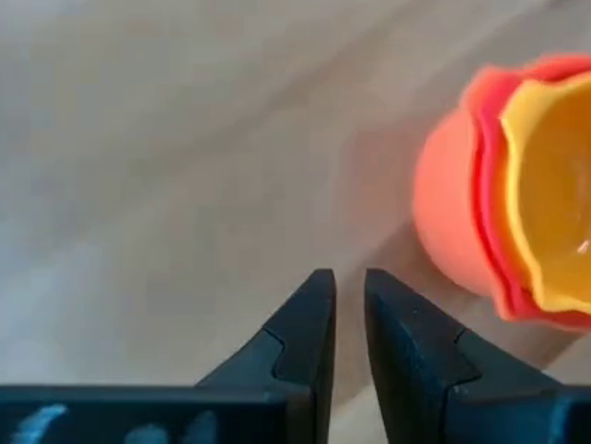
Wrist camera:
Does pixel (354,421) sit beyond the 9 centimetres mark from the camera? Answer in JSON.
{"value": true}
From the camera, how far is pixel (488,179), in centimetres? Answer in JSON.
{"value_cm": 12.9}
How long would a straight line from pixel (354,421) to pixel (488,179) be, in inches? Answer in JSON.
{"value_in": 4.3}
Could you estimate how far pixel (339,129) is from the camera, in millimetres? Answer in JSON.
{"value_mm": 182}
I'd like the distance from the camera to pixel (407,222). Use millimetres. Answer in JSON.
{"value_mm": 188}
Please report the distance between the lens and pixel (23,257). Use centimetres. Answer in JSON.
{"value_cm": 16.3}
